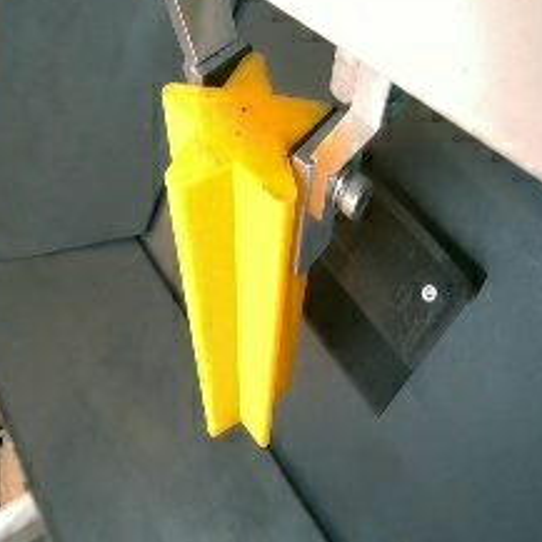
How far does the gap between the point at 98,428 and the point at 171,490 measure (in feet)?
0.306

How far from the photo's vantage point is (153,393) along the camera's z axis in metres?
0.409

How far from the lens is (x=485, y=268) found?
291 mm

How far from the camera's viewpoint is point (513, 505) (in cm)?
29.2

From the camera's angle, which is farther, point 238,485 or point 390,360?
point 238,485

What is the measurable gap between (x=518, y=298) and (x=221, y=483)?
281 millimetres

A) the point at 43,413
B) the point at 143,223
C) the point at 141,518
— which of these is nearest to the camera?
the point at 141,518

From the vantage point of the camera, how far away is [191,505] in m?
0.371

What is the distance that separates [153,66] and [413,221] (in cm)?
28.2

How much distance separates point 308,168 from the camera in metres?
0.109

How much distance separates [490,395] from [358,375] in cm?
9.5

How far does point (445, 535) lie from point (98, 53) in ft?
1.495

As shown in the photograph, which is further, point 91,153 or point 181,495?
point 91,153

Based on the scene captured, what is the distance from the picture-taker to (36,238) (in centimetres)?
46.0

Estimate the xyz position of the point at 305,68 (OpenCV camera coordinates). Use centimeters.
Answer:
(3.1, -13.5, 35.1)

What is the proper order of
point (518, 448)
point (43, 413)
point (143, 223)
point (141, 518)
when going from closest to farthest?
point (518, 448) → point (141, 518) → point (43, 413) → point (143, 223)

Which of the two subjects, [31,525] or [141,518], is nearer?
[141,518]

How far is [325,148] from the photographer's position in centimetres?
11.0

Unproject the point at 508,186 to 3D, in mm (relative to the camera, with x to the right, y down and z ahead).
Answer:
(164, -44, 280)

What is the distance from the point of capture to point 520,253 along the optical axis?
27.9 centimetres

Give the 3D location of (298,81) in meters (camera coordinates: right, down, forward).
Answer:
(0.024, -0.128, 0.355)

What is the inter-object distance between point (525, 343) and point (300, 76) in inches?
9.37

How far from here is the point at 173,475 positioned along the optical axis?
38.0 centimetres
